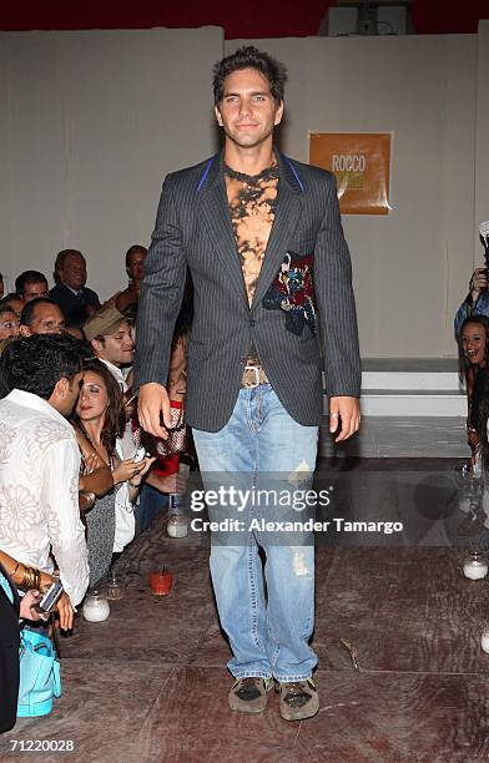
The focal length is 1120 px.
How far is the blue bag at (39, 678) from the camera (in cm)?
300.4
